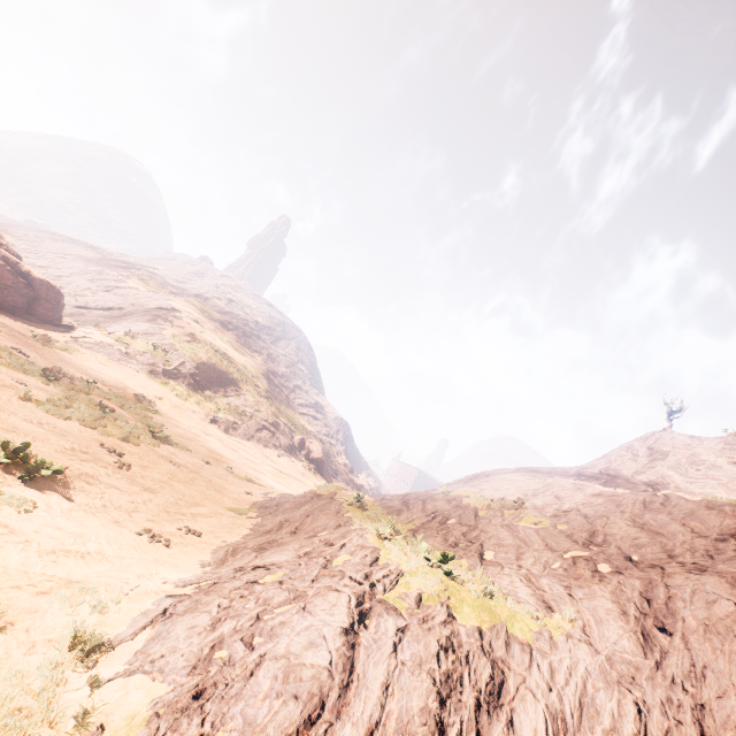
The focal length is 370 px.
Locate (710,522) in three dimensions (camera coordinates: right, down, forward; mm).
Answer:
(9006, 4072, 9688)

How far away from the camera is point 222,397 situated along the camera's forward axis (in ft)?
114

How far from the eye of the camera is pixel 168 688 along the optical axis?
13.4 ft

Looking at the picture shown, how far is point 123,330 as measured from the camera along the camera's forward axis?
34.9m

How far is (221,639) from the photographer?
466 centimetres

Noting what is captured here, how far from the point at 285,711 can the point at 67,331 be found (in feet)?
101

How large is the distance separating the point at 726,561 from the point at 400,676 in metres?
8.02

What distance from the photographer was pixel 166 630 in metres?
4.82

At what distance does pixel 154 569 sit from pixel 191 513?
13.4ft

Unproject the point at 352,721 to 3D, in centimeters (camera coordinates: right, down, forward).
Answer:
(-17, 388, 404)

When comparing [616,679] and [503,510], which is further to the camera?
[503,510]

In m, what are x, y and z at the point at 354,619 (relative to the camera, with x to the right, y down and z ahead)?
(-0.19, 3.52, 5.16)

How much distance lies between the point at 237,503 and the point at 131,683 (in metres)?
10.3

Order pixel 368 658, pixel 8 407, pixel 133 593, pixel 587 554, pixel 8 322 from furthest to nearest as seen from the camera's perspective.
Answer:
pixel 8 322, pixel 8 407, pixel 587 554, pixel 133 593, pixel 368 658

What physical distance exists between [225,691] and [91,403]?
51.4ft

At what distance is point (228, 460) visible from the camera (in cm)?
2180

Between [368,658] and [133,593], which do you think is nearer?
[368,658]

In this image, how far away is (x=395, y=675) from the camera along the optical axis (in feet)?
15.1

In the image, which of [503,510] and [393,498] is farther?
[393,498]

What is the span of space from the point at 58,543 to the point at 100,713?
3526mm

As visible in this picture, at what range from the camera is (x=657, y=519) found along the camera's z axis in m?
10.6

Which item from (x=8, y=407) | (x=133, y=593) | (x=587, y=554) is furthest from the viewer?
(x=8, y=407)

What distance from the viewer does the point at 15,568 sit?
5109 millimetres
